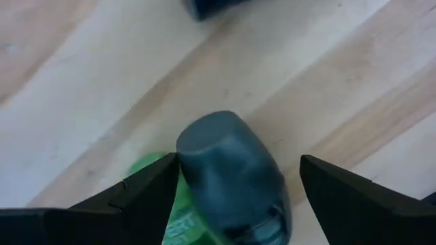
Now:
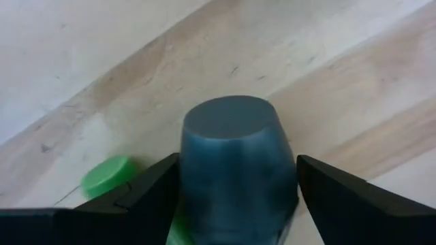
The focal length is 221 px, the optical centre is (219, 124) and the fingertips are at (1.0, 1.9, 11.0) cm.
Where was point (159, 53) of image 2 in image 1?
[165, 88]
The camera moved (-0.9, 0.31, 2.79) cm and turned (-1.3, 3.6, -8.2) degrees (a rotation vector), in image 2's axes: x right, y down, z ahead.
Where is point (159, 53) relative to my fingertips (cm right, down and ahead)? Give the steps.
In image 1: (165, 88)
Lens distortion: small
Without the rotation = (165, 88) rotated by (1.3, -3.6, 8.2) degrees = (156, 74)
Disparity in y = 74 - 53 = 21 px
Pixels from centre = 74 - 124 = -50 px
Depth = (focal length * move down - pixels from centre * move ahead) / disparity = (221 * 0.31 - (-50) * 2.79) / 21 = (68.51 - (-139.5)) / 21 = 208.01 / 21 = 9.9 cm
Right of the camera = (x - centre x) * depth / focal length = (159 - 219) * 9.9 / 221 = -2.7 cm
Down from the camera = (y - centre y) * depth / focal length = (53 - 124) * 9.9 / 221 = -3.2 cm
Offset = (right, down, depth) - fingertips = (-2.7, -3.2, 9.9) - (1.0, 1.9, 11.0) = (-3.7, -5.1, -1.1) cm
Would closing now pinch that exact spot? no
